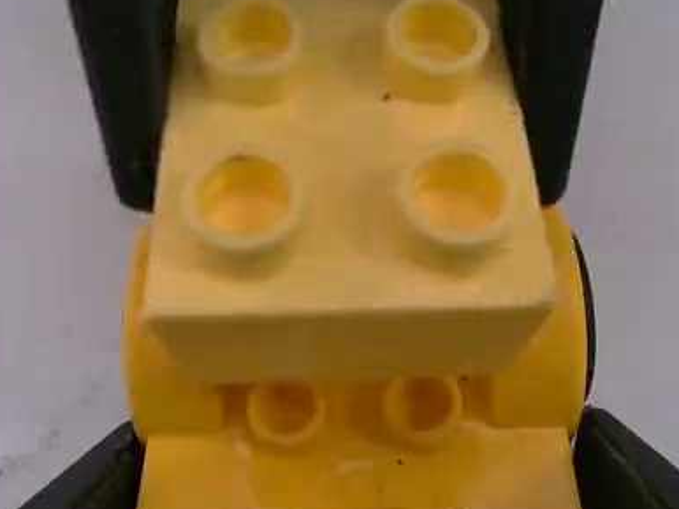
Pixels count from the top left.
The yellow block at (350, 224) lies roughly 0.05 m from the fingertips.
